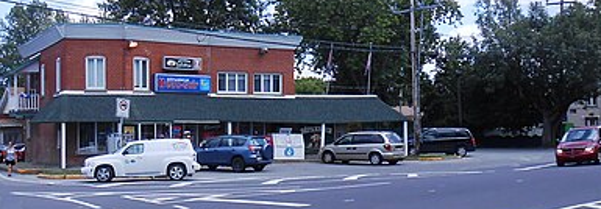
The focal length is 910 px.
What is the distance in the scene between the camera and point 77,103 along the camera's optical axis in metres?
44.6

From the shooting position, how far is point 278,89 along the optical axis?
53745 mm

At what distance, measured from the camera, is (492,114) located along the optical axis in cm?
7374

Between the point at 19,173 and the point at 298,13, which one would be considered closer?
the point at 19,173

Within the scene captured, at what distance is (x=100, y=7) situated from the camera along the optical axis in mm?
70358

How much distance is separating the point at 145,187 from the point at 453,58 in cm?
4783

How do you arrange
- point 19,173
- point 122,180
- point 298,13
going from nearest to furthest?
point 122,180 → point 19,173 → point 298,13

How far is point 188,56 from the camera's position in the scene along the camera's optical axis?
49315mm

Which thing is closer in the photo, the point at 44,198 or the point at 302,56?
the point at 44,198

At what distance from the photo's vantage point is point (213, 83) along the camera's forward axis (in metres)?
50.7

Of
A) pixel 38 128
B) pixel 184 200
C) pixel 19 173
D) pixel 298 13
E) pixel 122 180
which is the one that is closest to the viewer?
pixel 184 200

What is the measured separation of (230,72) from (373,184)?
993 inches

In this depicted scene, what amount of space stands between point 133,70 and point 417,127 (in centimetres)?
1685

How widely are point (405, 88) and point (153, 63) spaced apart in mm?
29013

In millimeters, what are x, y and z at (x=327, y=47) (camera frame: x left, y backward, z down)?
(-1977, -67856, -4270)

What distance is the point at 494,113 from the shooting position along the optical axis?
73.6 meters

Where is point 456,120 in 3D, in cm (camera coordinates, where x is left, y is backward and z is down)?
(-1285, -7546, 134)

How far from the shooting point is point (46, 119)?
43.2m

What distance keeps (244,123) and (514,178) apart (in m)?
24.3

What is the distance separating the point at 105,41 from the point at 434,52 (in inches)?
1359

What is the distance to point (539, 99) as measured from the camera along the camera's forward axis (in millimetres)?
70886

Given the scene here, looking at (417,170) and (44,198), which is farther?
(417,170)

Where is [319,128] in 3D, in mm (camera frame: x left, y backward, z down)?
(-1091, -53425, 1416)
